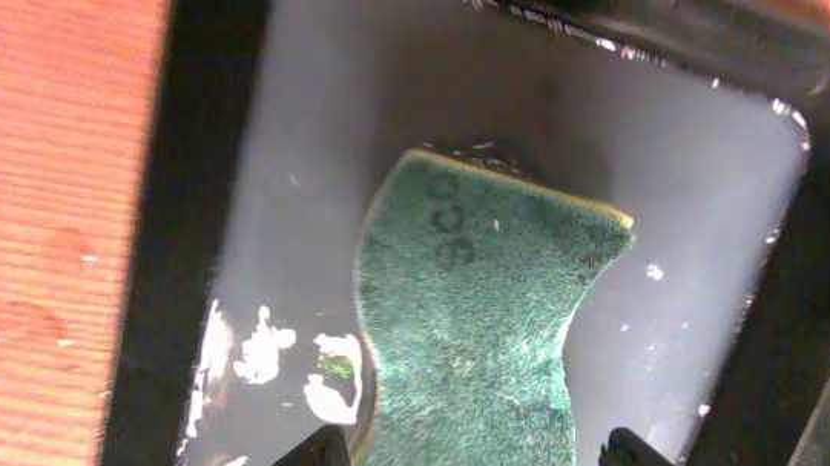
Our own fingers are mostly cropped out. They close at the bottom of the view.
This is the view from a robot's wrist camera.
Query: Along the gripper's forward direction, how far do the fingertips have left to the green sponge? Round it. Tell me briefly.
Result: That'd be 6 centimeters.
